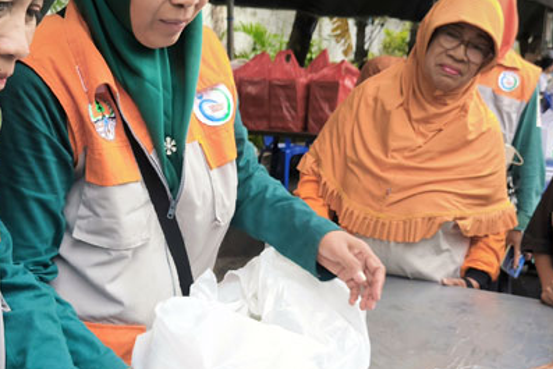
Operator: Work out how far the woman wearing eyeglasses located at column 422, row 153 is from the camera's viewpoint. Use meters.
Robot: 1.78
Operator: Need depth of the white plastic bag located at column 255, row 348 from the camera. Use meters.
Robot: 0.97
